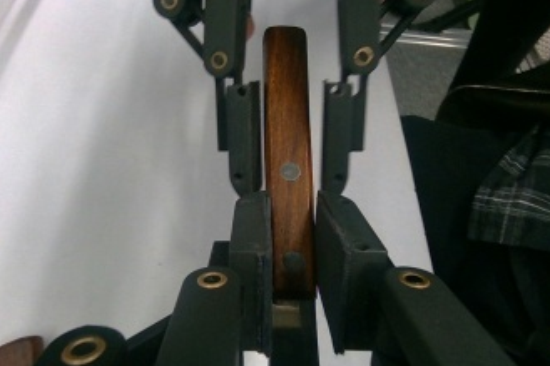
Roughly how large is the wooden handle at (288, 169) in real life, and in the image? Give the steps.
Real size ≈ 7.7 cm
Edge pixels: (282, 27), (294, 297)
Size in the image = sqrt((294 - 282)^2 + (297 - 27)^2) = 270 px
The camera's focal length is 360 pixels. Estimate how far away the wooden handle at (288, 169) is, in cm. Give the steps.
Depth = focal length * real size / size in the image = 360 * 7.7 / 270 = 10.3 cm
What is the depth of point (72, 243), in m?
0.17
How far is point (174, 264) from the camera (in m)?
0.17
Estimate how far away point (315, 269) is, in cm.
9.1
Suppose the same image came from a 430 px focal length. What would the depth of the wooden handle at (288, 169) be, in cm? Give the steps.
Depth = focal length * real size / size in the image = 430 * 7.7 / 270 = 12.3 cm
